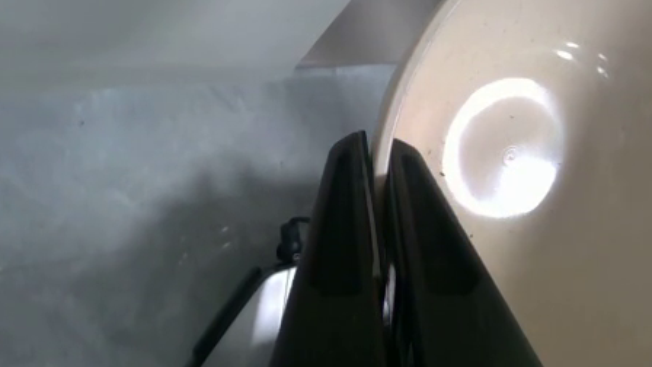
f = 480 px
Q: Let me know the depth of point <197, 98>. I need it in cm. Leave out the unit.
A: 77
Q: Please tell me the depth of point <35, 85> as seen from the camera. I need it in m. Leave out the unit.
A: 0.59
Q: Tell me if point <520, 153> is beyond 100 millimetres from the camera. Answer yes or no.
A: yes
